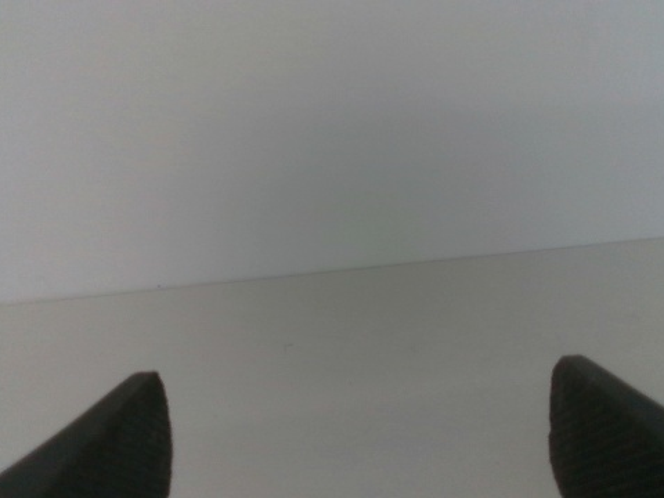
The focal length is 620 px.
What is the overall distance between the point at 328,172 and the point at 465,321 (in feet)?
0.645

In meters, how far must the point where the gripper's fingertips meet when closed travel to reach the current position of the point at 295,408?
0.388

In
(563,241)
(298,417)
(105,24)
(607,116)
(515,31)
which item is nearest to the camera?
(298,417)

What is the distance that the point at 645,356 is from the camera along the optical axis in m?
0.555

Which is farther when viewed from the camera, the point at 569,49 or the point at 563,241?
the point at 563,241

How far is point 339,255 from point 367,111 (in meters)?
0.155

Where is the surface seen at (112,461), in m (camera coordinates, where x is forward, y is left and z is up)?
(0.094, 0.032, -0.031)

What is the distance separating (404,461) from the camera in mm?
445

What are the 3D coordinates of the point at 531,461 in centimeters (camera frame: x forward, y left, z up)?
(44.4, -14.3, -15.2)

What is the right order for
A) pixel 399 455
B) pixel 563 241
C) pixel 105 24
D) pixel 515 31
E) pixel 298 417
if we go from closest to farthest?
pixel 399 455 → pixel 298 417 → pixel 105 24 → pixel 515 31 → pixel 563 241

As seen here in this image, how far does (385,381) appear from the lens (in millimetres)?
522

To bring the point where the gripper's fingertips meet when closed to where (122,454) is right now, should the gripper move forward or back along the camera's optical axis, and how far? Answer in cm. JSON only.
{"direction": "back", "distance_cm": 2.2}

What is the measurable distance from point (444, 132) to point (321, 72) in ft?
0.441

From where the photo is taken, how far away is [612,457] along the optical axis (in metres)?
0.094

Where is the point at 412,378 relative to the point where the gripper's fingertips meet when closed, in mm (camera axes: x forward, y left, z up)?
(407, -61, -80)

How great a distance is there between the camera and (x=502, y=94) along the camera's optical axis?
599 mm

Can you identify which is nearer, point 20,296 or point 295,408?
point 295,408

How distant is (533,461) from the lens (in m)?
0.444

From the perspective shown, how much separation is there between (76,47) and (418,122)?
306 millimetres

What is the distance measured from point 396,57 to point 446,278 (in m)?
0.238

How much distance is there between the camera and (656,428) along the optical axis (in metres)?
0.087

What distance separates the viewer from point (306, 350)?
1.833 feet

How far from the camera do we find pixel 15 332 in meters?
0.586

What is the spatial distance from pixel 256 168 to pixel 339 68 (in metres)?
0.121

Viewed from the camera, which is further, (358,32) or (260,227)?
(260,227)

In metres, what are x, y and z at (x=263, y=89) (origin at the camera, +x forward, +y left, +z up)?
(0.568, 0.062, 0.144)

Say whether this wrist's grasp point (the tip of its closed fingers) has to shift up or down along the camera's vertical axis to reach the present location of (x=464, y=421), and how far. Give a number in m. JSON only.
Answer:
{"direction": "down", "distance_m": 0.104}
